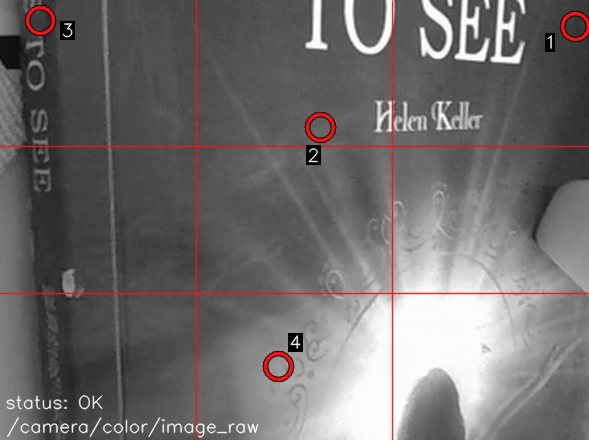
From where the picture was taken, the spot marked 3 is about 0.074 m away.
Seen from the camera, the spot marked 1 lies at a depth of 0.153 m.
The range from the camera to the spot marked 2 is 0.102 m.
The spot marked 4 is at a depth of 0.102 m.
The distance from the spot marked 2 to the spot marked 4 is 0.036 m.
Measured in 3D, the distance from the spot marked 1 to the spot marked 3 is 0.117 m.
